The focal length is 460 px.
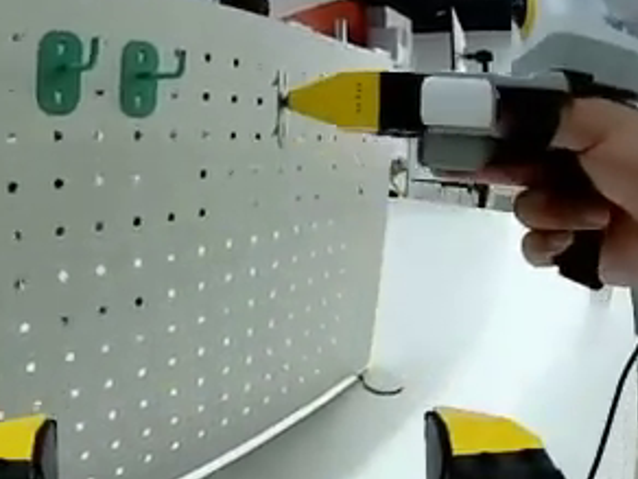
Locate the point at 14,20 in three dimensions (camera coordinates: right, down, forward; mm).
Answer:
(-146, -107, 171)

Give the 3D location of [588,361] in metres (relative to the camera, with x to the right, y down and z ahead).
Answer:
(0.408, 0.184, 0.588)

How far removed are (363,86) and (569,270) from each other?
0.144m

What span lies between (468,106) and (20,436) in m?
0.191

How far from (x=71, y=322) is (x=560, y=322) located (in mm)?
772

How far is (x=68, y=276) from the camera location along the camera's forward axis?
0.750ft

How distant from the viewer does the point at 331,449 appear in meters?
0.415

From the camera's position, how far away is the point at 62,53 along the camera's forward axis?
0.649ft

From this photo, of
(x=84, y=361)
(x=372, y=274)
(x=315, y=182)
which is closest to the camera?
(x=84, y=361)

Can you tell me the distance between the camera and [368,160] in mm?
470

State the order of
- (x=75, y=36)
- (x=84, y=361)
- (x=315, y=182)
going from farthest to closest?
(x=315, y=182), (x=84, y=361), (x=75, y=36)

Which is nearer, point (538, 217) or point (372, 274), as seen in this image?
point (538, 217)

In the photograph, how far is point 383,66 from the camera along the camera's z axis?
0.468 m

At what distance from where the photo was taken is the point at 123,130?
24.0 centimetres

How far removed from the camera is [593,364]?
58.3cm

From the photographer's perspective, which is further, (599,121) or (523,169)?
(523,169)

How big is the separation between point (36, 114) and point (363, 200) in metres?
0.341

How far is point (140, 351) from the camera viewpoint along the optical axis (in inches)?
11.02

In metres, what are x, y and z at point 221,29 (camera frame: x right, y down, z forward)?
(-0.062, -0.141, 0.283)

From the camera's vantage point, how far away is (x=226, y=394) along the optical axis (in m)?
0.361

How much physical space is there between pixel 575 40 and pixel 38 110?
0.862 feet

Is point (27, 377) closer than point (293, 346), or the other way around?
point (27, 377)

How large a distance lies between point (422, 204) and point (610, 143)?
1854 millimetres
